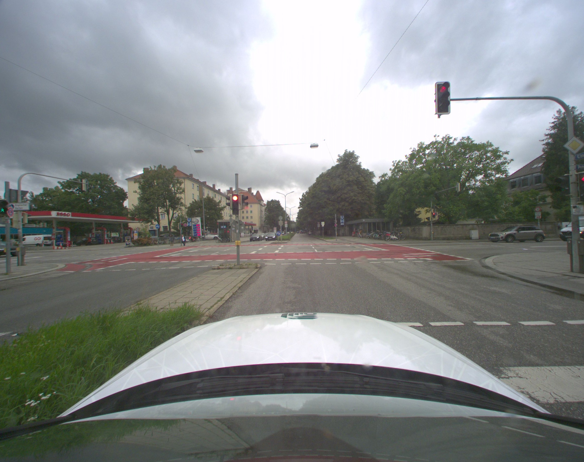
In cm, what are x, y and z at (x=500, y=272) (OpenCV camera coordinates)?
(700, 143, 748)

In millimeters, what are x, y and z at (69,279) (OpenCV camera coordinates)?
(-9011, 1937, 8679)

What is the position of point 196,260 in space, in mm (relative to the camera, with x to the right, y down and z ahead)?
(-6015, 1805, 13147)

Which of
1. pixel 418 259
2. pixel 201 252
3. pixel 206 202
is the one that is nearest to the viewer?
pixel 418 259

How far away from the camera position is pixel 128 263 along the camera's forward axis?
12.8 meters

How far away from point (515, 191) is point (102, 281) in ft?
178

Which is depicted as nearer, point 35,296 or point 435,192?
point 35,296

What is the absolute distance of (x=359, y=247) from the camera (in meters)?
18.9

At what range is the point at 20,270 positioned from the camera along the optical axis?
10254 millimetres

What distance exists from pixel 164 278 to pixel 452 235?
29.9 metres

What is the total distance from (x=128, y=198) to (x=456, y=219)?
71.6 metres

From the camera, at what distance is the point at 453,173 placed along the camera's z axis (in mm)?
23941

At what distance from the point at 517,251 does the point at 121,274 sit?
21156 millimetres

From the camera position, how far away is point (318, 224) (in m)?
54.4

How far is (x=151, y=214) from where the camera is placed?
118 ft

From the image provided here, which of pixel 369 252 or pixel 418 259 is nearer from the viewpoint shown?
pixel 418 259

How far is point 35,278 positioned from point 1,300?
404 centimetres

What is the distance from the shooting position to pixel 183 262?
12.4 meters

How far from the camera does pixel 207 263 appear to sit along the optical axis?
11453 millimetres

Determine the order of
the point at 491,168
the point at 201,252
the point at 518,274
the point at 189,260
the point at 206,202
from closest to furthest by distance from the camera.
the point at 518,274
the point at 189,260
the point at 201,252
the point at 491,168
the point at 206,202

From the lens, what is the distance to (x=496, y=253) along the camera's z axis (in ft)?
41.1

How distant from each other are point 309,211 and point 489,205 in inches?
1135

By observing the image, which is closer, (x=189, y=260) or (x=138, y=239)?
(x=189, y=260)
